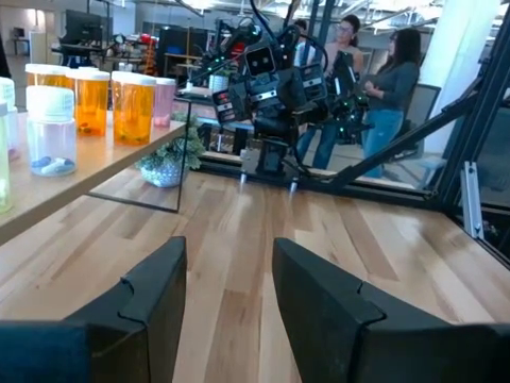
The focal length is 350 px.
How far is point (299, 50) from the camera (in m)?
0.589
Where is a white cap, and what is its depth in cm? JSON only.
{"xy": [49, 99], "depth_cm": 23.6}
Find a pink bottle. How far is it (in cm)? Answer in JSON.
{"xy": [165, 90], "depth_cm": 46.0}
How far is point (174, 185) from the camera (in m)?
0.661
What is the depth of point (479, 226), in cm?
61.3
